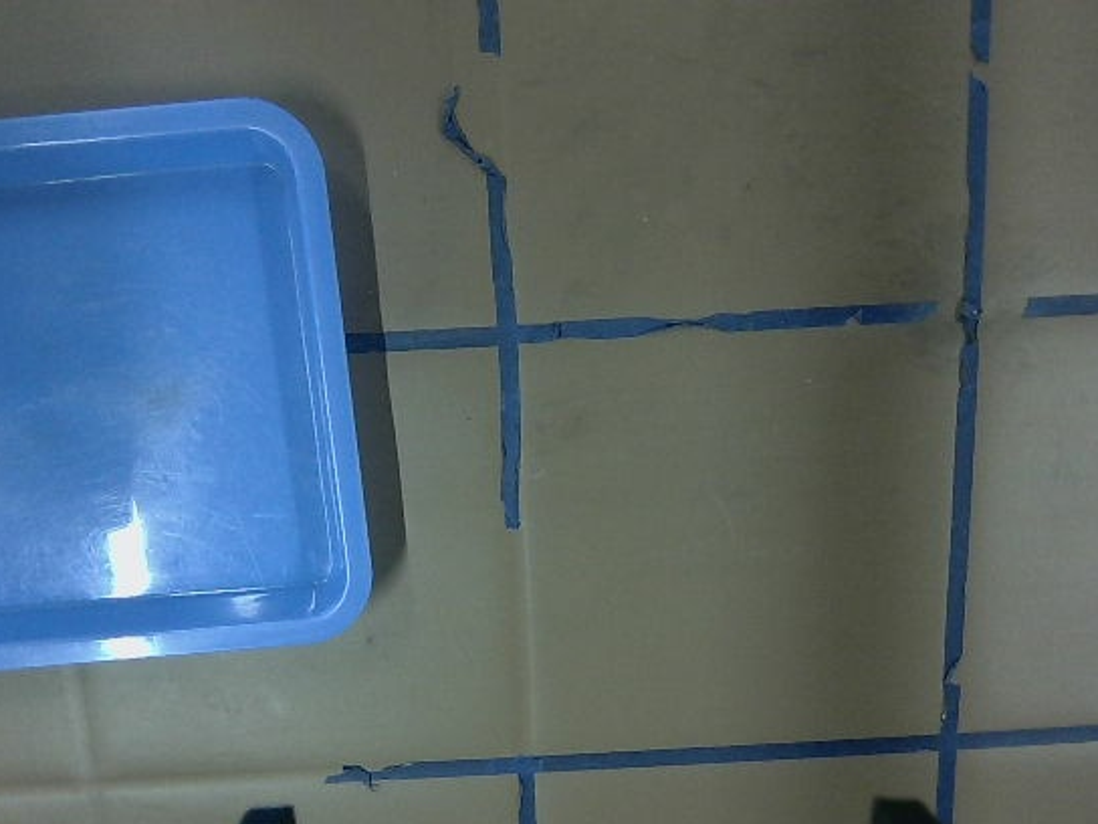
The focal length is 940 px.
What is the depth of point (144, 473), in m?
0.492
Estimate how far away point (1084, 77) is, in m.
0.456
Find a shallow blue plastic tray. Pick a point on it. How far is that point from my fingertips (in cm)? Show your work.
Where the fingertips would meet: at (577, 822), depth: about 16.0 cm
Shallow blue plastic tray: at (107, 439), depth: about 48.9 cm
Ahead = object depth - fingertip depth = 48.9 - 16.0 = 32.9 cm
Right of the fingertips: about -22.0 cm
Down from the fingertips: about -8.1 cm
Distance = sqrt(ahead^2 + right^2 + down^2) = sqrt(32.9^2 + (-22.0)^2 + (-8.1)^2) = 40.4 cm
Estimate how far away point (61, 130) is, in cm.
42.9
